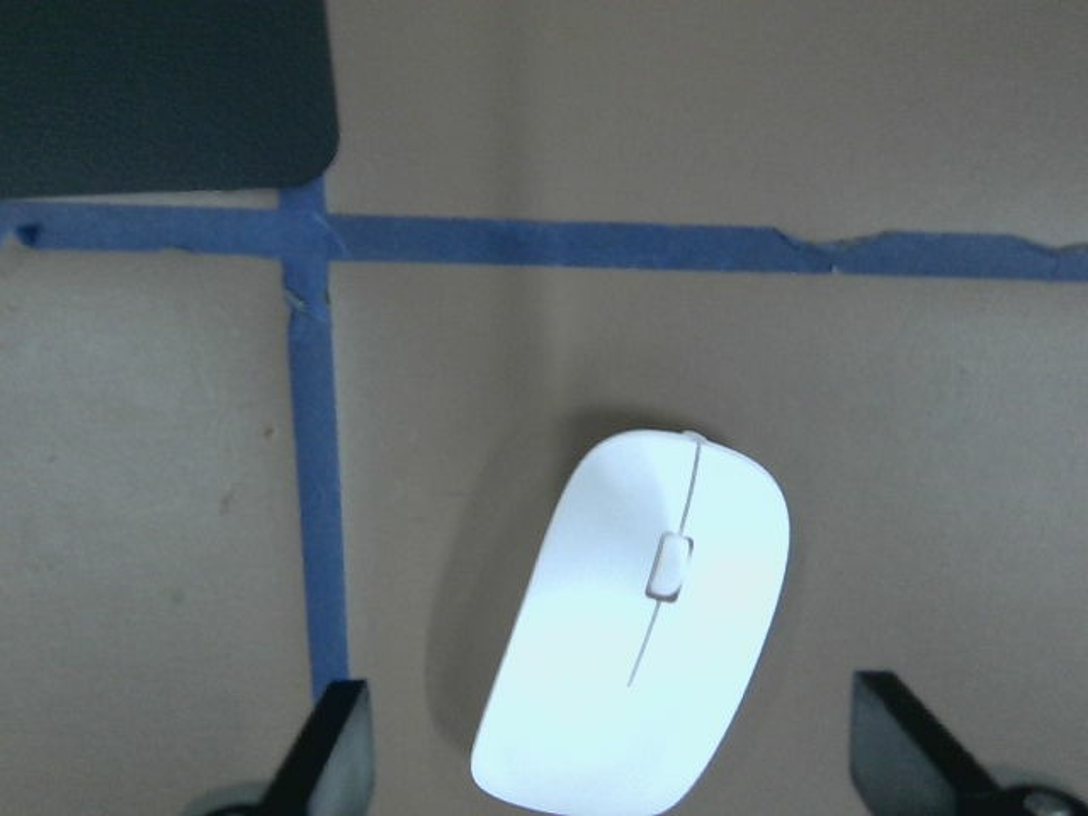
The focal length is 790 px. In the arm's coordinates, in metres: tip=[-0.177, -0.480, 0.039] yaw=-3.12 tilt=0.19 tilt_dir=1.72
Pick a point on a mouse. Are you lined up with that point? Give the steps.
Mouse: pixel (624, 672)
Going straight down, the gripper lands at: (598, 636)
Offset right in the picture ≈ 0.007 m
Offset up in the picture ≈ -0.009 m
Picture right, in the arm's axes = (cos(yaw), sin(yaw)) = (cos(-3.12), sin(-3.12)) = (-1.000, -0.022)
Picture up, in the arm's axes = (-sin(yaw), cos(yaw)) = (0.022, -1.000)
Move = offset right · picture right + offset up · picture up = 0.007 · (-1.000, -0.022) + (-0.009) · (0.022, -1.000) = (-0.007, 0.009) m
Goal = tip + move = (-0.177, -0.480) + (-0.007, 0.009) = (-0.184, -0.471) m
Distance to move = √((-0.007)² + 0.009²) = 0.011 m
Lined up (within 0.02 m)? 0.011 < 0.02, so yes
